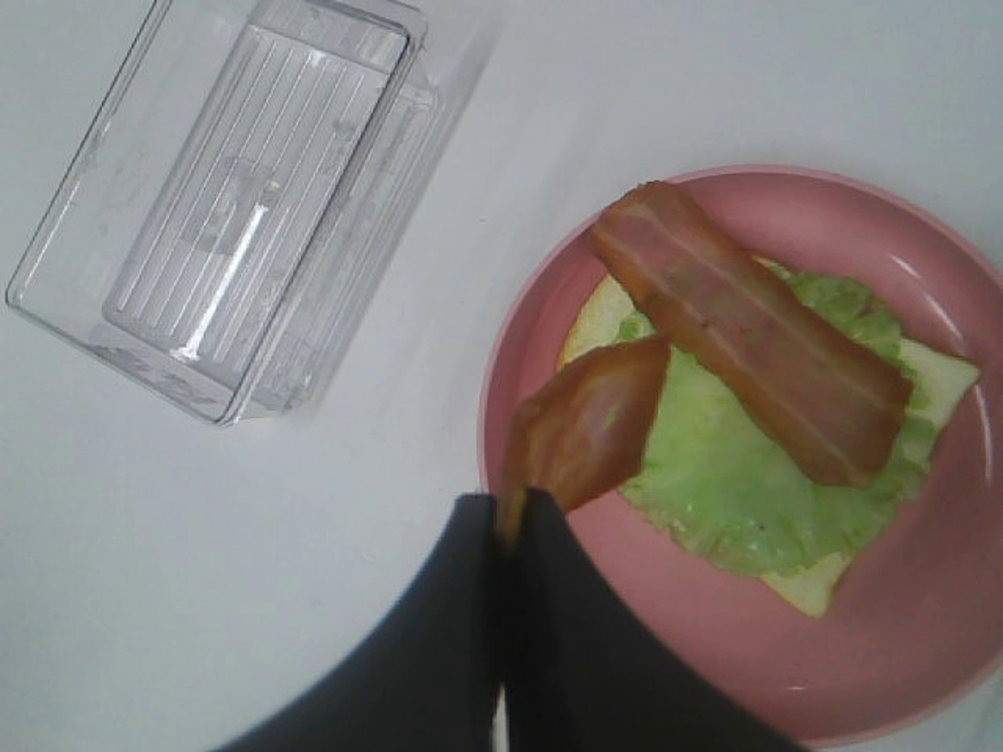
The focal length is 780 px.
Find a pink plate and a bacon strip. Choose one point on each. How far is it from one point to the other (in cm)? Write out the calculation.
Pink plate: pixel (911, 635), depth ≈ 28.1 cm
Bacon strip: pixel (817, 390), depth ≈ 27.9 cm
Difference in the image plane ≈ 9.3 cm
Depth difference = 28.1 - 27.9 = 0.2 cm
Distance = √(difference in the image plane² + depth difference²) = √(9.3² + 0.2²) = 9.3 cm
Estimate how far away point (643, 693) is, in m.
0.069
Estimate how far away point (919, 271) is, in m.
0.296
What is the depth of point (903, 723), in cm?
25.9
